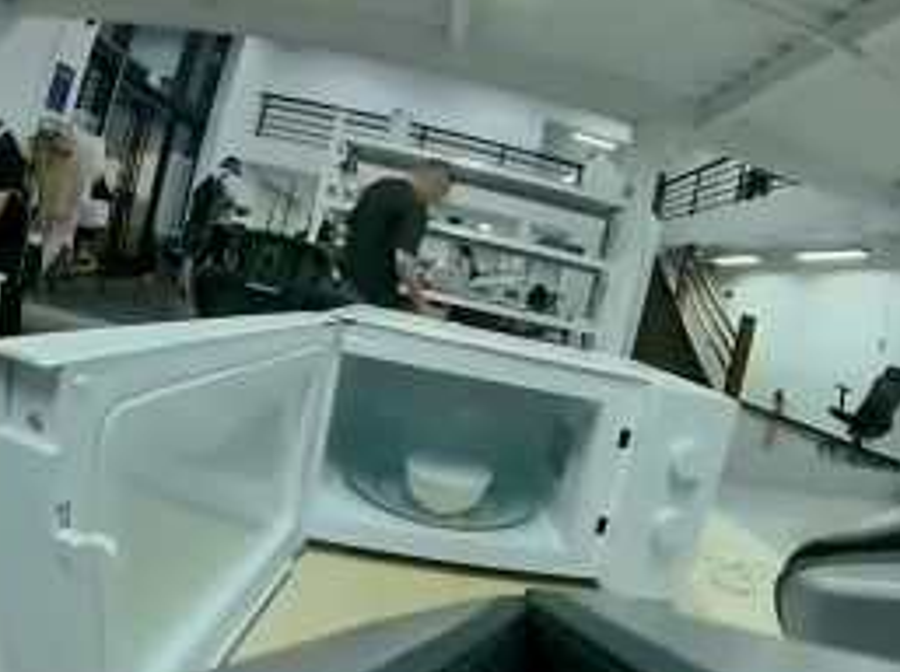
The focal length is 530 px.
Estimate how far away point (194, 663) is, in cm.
28.5
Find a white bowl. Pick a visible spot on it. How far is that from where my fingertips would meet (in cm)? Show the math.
Where the fingertips would meet: pixel (557, 574), depth ≈ 11.0 cm
White bowl: pixel (446, 484), depth ≈ 58.8 cm
Ahead = object depth - fingertip depth = 58.8 - 11.0 = 47.8 cm
Right of the fingertips ≈ -9.3 cm
Down from the fingertips ≈ 12.2 cm
Straight-line distance = sqrt(ahead^2 + right^2 + down^2) = sqrt(47.8^2 + (-9.3)^2 + 12.2^2) = 50.2 cm
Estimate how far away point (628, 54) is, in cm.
338.4
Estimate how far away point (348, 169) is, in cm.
341.7
